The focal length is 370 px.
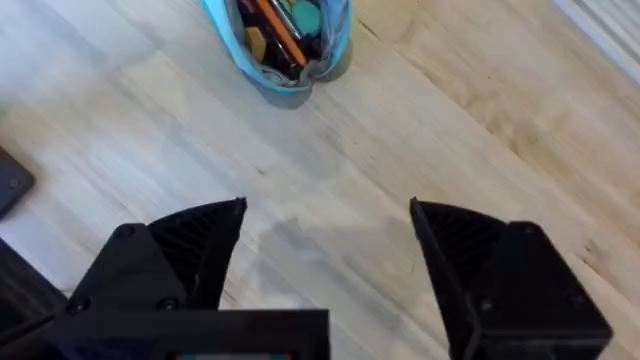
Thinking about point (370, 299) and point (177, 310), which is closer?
point (177, 310)

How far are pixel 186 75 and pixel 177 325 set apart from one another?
1.240 ft

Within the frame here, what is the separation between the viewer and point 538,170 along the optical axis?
16.95 inches

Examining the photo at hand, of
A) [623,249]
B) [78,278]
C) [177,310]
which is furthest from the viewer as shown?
[623,249]

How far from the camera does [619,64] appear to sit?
1.457 ft

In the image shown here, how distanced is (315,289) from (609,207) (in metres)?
0.36

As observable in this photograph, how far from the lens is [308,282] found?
16.12 inches

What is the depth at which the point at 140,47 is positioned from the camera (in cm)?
42.1

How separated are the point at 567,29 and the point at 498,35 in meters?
0.09

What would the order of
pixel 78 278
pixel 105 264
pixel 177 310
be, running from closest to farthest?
pixel 177 310 < pixel 105 264 < pixel 78 278

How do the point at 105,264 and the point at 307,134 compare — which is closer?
the point at 105,264

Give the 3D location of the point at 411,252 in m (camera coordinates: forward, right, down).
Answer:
(0.417, 0.099, 0.089)

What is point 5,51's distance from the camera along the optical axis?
16.30 inches

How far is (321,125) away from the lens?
1.390 ft

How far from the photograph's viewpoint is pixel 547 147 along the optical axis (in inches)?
17.06

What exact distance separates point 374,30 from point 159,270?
15.36 inches

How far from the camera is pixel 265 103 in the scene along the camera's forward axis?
1.388ft

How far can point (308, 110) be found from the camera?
424 millimetres

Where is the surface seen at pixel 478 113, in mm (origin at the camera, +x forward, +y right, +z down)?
(433, 182, -72)

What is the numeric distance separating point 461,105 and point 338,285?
10.00 inches

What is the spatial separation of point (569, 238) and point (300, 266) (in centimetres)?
31.4

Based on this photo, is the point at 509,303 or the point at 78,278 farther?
the point at 78,278

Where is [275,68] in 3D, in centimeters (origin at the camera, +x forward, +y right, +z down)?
(39.9, -5.3, -11.6)
